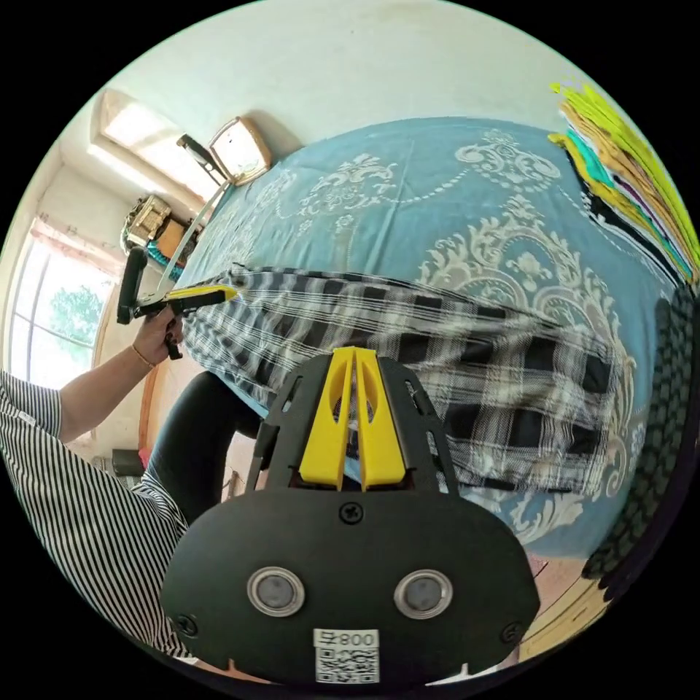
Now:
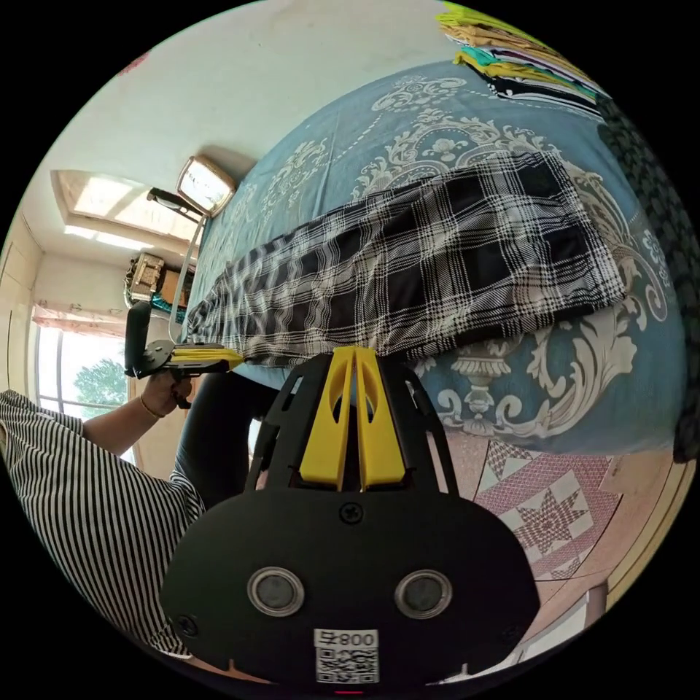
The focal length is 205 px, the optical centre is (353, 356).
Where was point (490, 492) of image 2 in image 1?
hidden
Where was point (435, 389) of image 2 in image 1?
hidden
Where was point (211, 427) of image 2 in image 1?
[196, 443]
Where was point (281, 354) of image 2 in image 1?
hidden
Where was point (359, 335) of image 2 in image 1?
hidden
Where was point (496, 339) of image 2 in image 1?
[506, 488]
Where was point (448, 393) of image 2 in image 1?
hidden
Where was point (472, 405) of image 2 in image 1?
hidden
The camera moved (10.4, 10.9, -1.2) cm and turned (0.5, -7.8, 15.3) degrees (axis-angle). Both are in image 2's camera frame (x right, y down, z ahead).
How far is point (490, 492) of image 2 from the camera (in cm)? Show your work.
Match in image 1: hidden, so can't triangulate
Estimated depth ≈ 56.5 cm
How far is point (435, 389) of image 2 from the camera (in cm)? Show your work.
Match in image 1: hidden, so can't triangulate
Estimated depth ≈ 17.5 cm
